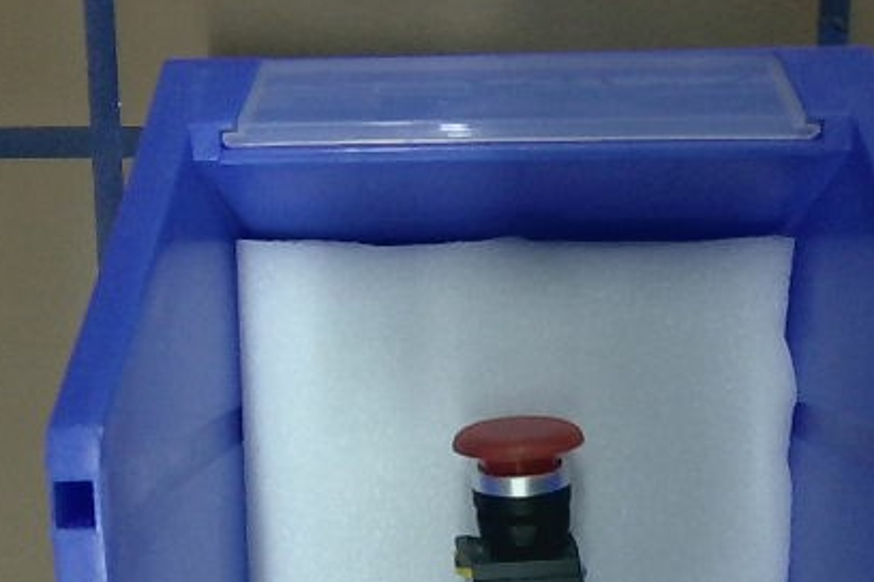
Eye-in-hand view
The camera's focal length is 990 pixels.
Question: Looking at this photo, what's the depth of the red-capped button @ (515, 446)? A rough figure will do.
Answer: The red-capped button @ (515, 446) sits about 278mm away.

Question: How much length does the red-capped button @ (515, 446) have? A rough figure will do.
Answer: 35mm, roughly.

